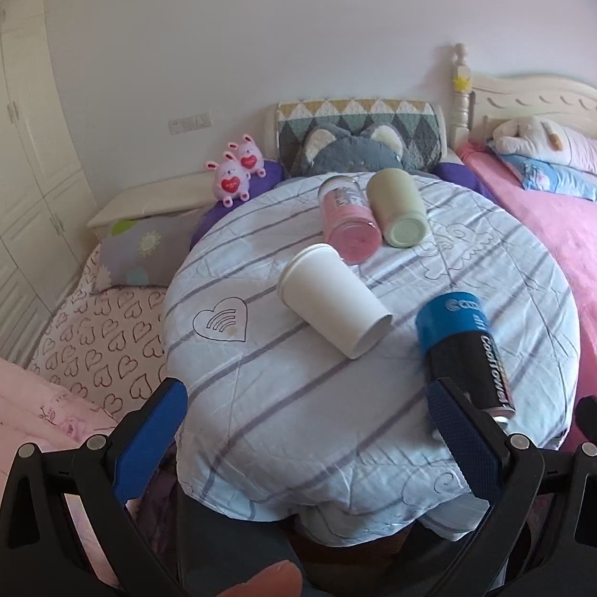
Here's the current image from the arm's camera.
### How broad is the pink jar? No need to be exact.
6 centimetres

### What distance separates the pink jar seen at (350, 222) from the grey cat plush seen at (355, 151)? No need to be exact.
76 centimetres

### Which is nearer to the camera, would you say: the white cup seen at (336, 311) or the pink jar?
the white cup

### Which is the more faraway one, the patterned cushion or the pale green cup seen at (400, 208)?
the patterned cushion

